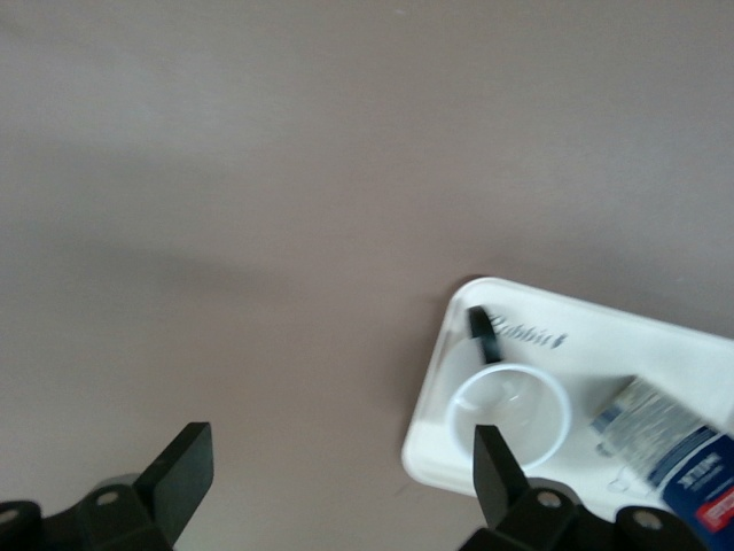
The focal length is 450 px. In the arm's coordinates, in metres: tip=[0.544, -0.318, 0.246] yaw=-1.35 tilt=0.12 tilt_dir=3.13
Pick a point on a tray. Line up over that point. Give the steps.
Tray: pixel (596, 334)
Going straight down, the gripper lands at: (366, 292)
Gap right in the picture ≈ 0.214 m
Gap up in the picture ≈ -0.043 m
Picture right, in the arm's axes = (cos(yaw), sin(yaw)) = (cos(-1.35), sin(-1.35)) = (0.219, -0.976)
Picture up, in the arm's axes = (-sin(yaw), cos(yaw)) = (0.976, 0.219)
Move = gap right · picture right + gap up · picture up = 0.214 · (0.219, -0.976) + (-0.043) · (0.976, 0.219) = (0.005, -0.218) m
Target = tip + move = (0.544, -0.318) + (0.005, -0.218) = (0.549, -0.536) m
Distance to move = √(0.005² + (-0.218)²) = 0.218 m
Lined up before the move (within 0.02 m)? 0.218 ≥ 0.02, so no
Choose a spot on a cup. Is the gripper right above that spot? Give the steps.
Cup: pixel (507, 416)
Going straight down, the gripper lands at: (366, 292)
Gap right in the picture ≈ 0.133 m
Gap up in the picture ≈ -0.122 m
Picture right, in the arm's axes = (cos(yaw), sin(yaw)) = (cos(-1.35), sin(-1.35)) = (0.219, -0.976)
Picture up, in the arm's axes = (-sin(yaw), cos(yaw)) = (0.976, 0.219)
Move = gap right · picture right + gap up · picture up = 0.133 · (0.219, -0.976) + (-0.122) · (0.976, 0.219) = (-0.090, -0.157) m
Target = tip + move = (0.544, -0.318) + (-0.090, -0.157) = (0.454, -0.475) m
Distance to move = √((-0.090)² + (-0.157)²) = 0.181 m
Lined up (within 0.02 m)? 0.181 ≥ 0.02, so no
